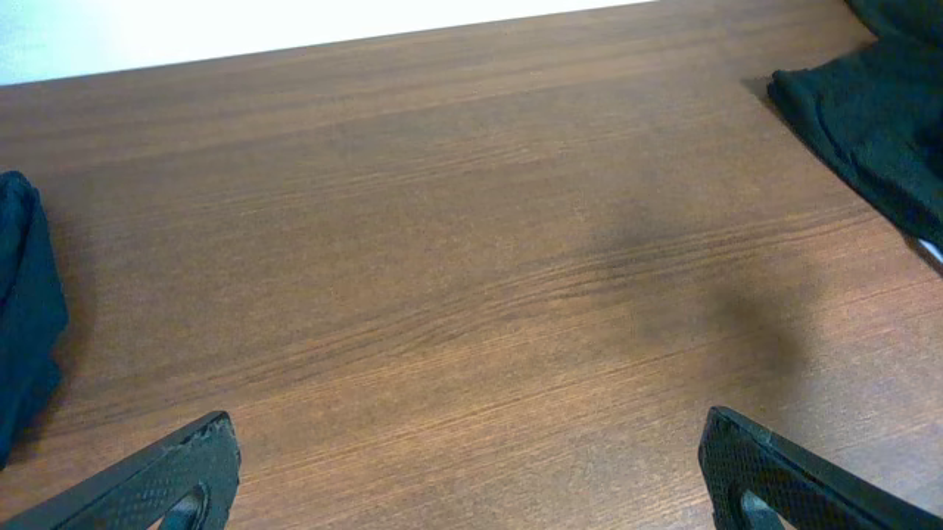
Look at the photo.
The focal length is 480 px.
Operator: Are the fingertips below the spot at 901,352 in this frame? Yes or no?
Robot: Yes.
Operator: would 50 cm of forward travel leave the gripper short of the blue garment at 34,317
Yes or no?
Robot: no
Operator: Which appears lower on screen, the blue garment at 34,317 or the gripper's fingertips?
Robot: The gripper's fingertips are lower in the photo.
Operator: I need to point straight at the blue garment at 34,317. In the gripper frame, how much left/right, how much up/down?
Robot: Shift 33.9 cm left and 12.4 cm down.
